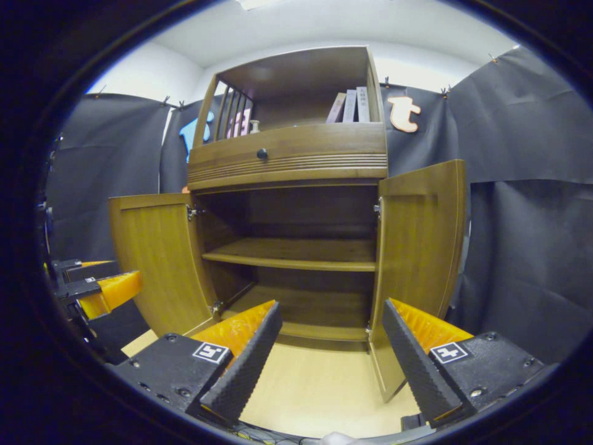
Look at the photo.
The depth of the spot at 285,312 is 26.5 in.
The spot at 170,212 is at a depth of 18.5 in.
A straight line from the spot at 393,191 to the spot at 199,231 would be 22.2 in long.
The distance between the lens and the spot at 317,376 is 16.2 in.
